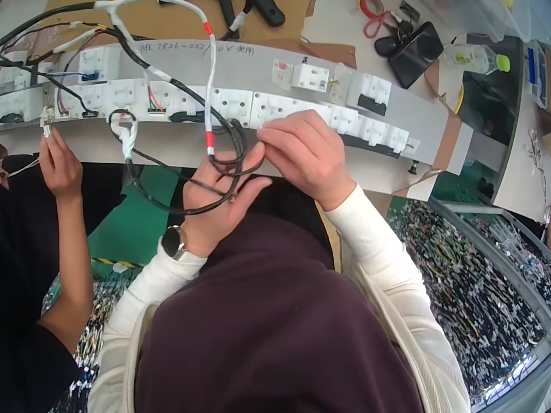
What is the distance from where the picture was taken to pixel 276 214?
482 mm

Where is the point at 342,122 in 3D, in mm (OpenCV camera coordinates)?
(86, -106, 282)

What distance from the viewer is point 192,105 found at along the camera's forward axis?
0.243 metres

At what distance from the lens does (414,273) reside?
0.334 m

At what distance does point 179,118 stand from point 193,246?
0.159 m

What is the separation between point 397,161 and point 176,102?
423 millimetres

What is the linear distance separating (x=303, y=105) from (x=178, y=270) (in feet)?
0.834

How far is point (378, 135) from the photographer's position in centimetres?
28.9

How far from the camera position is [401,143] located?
11.70 inches

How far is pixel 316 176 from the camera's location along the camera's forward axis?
0.783ft

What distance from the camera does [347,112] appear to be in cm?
27.9

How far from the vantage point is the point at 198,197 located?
24.1cm

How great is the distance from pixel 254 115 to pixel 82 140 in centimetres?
37.4

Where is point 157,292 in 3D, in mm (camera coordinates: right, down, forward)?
(-154, 114, 274)

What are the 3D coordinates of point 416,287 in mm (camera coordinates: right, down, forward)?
(219, 121, 307)

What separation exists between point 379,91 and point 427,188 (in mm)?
369

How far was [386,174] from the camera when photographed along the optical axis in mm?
467
